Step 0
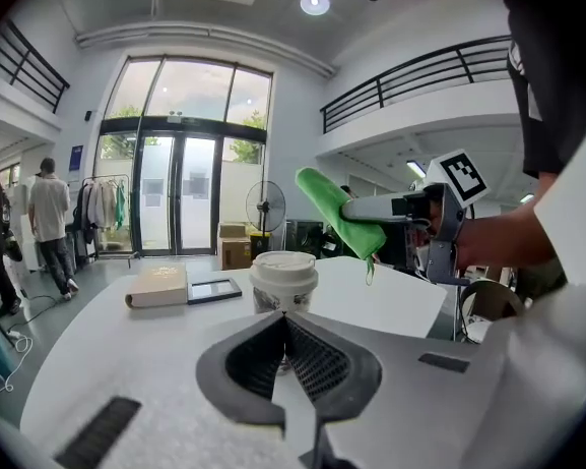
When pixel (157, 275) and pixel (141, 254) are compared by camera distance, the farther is pixel (141, 254).
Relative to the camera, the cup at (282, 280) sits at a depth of 16 centimeters.
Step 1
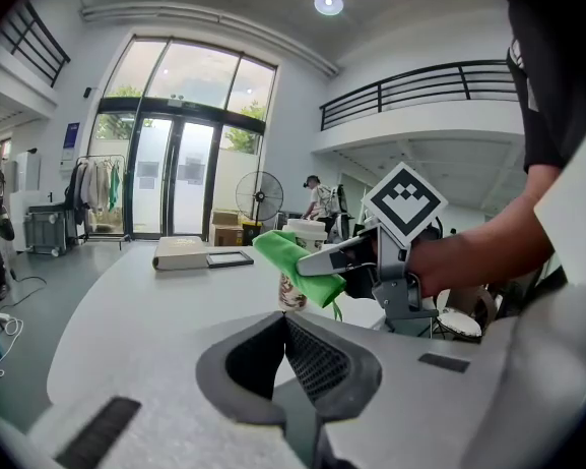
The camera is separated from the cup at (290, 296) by 30 centimeters.
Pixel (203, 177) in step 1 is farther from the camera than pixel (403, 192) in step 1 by 248 centimeters.
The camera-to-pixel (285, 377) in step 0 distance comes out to 19 centimeters.
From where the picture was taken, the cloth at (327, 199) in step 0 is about 20 centimeters away.
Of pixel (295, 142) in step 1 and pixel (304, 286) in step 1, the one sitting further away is pixel (295, 142) in step 1.
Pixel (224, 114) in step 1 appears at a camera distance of 245 centimeters.
